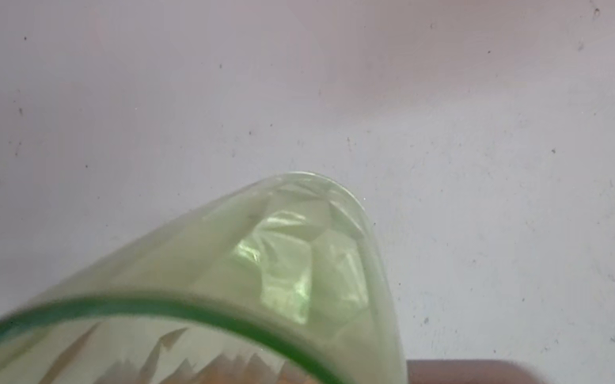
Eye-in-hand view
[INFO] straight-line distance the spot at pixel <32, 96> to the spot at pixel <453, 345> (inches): 15.4
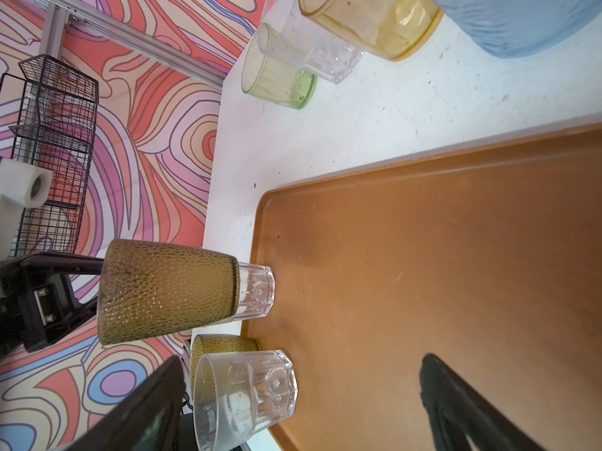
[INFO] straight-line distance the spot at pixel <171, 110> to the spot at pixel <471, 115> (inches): 29.8
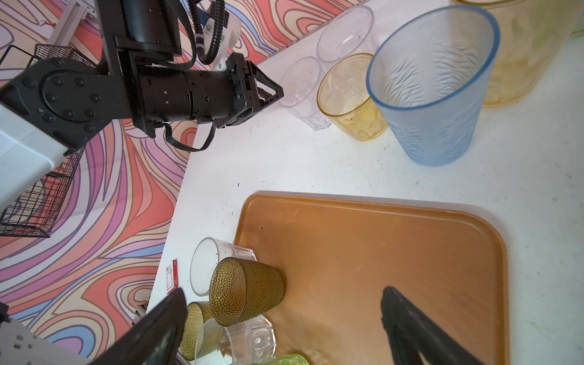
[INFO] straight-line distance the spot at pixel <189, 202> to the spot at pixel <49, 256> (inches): 13.3
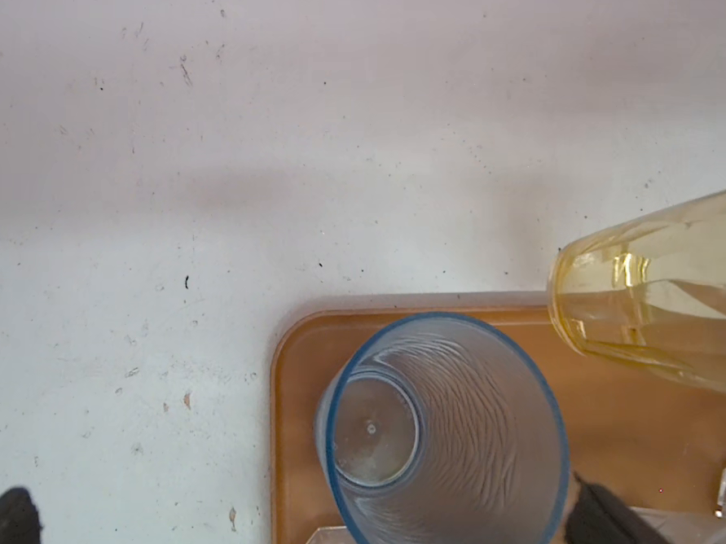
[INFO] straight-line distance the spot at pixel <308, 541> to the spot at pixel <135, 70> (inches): 11.4
